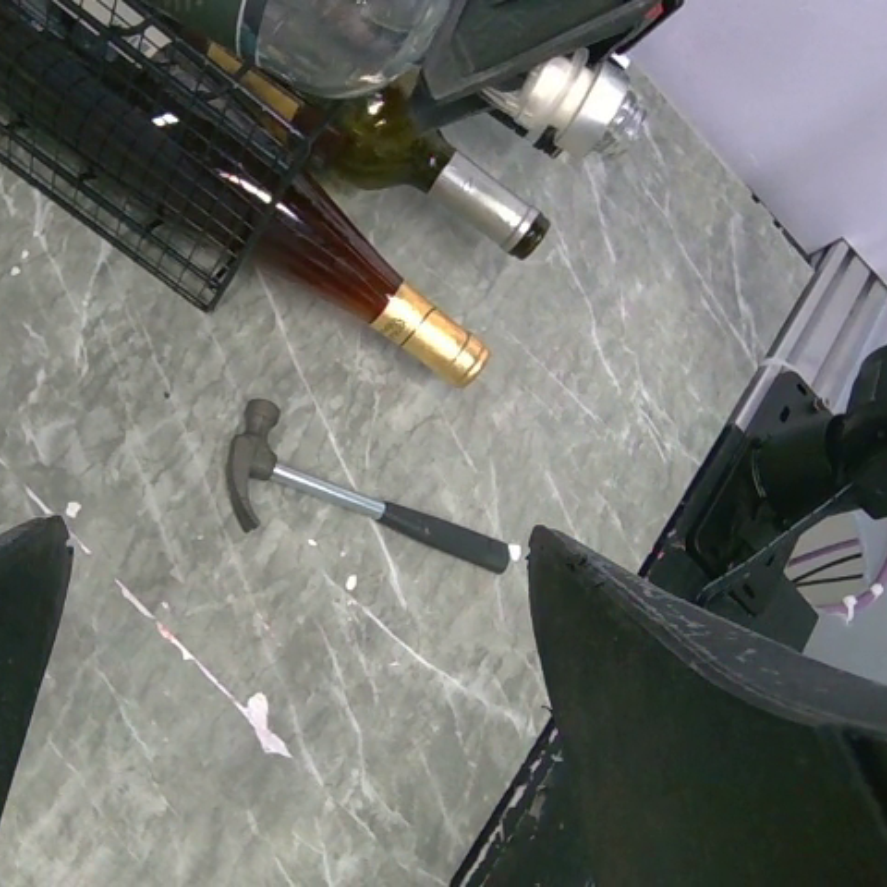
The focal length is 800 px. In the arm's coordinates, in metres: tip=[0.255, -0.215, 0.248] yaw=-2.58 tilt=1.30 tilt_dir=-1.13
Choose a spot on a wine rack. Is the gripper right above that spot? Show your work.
Wine rack: pixel (121, 41)
Spot straight below the gripper: (105, 675)
Offset right in the picture ≈ -0.038 m
Offset up in the picture ≈ 0.258 m
Picture right, in the arm's axes = (cos(yaw), sin(yaw)) = (cos(-2.58), sin(-2.58)) = (-0.846, -0.533)
Picture up, in the arm's axes = (-sin(yaw), cos(yaw)) = (0.533, -0.846)
Move = offset right × picture right + offset up × picture up = -0.038 × (-0.846, -0.533) + 0.258 × (0.533, -0.846) = (0.170, -0.198) m
New position = tip + move = (0.255, -0.215) + (0.170, -0.198) = (0.425, -0.413) m
Length of the move = √(0.170² + (-0.198)²) = 0.261 m
Lined up (within 0.02 m)? 0.261 ≥ 0.02, so no
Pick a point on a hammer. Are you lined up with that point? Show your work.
Hammer: pixel (464, 544)
Spot straight below the gripper: (105, 675)
Offset right in the picture ≈ 0.182 m
Offset up in the picture ≈ 0.078 m
Picture right, in the arm's axes = (cos(yaw), sin(yaw)) = (cos(-2.58), sin(-2.58)) = (-0.846, -0.533)
Picture up, in the arm's axes = (-sin(yaw), cos(yaw)) = (0.533, -0.846)
Move = offset right × picture right + offset up × picture up = 0.182 × (-0.846, -0.533) + 0.078 × (0.533, -0.846) = (-0.112, -0.163) m
New position = tip + move = (0.255, -0.215) + (-0.112, -0.163) = (0.143, -0.378) m
Length of the move = √((-0.112)² + (-0.163)²) = 0.198 m
Lined up (within 0.02 m)? 0.198 ≥ 0.02, so no
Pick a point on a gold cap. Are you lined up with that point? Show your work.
Gold cap: pixel (414, 324)
Spot straight below the gripper: (105, 675)
Offset right in the picture ≈ 0.130 m
Offset up in the picture ≈ 0.178 m
Picture right, in the arm's axes = (cos(yaw), sin(yaw)) = (cos(-2.58), sin(-2.58)) = (-0.846, -0.533)
Picture up, in the arm's axes = (-sin(yaw), cos(yaw)) = (0.533, -0.846)
Move = offset right × picture right + offset up × picture up = 0.130 × (-0.846, -0.533) + 0.178 × (0.533, -0.846) = (-0.015, -0.220) m
New position = tip + move = (0.255, -0.215) + (-0.015, -0.220) = (0.240, -0.435) m
Length of the move = √((-0.015)² + (-0.220)²) = 0.221 m
Lined up (within 0.02 m)? 0.221 ≥ 0.02, so no
